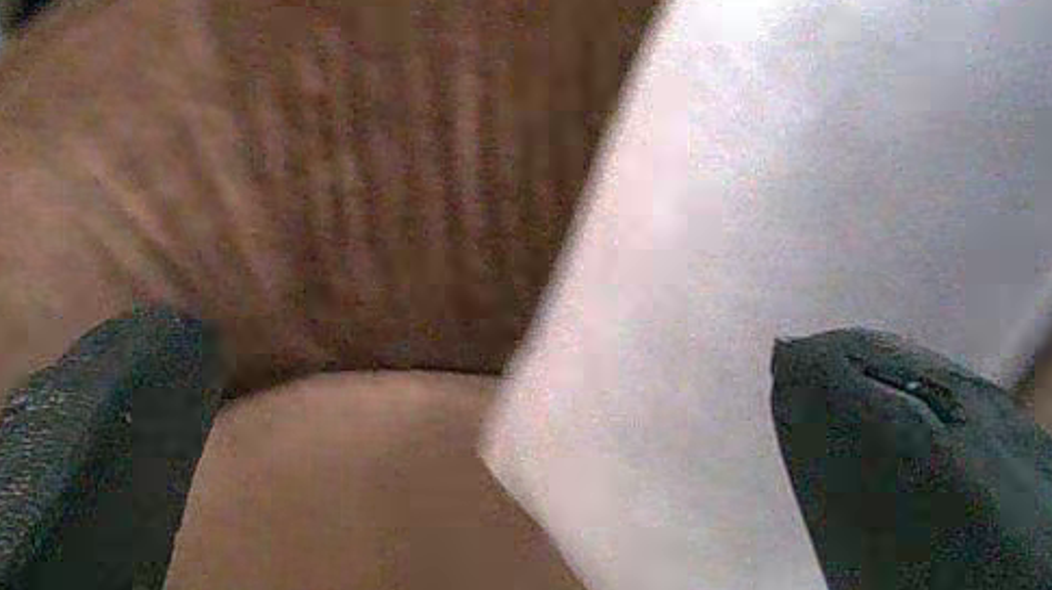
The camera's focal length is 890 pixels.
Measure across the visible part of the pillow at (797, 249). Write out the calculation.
Actual span ≈ 22.3 cm
Edges: (597, 161), (1032, 353)
Span in pixels = √((1032 − 597)² + (353 − 161)²) = 475 px
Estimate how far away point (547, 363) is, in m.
0.521
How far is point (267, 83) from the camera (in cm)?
67.7
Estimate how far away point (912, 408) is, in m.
0.078
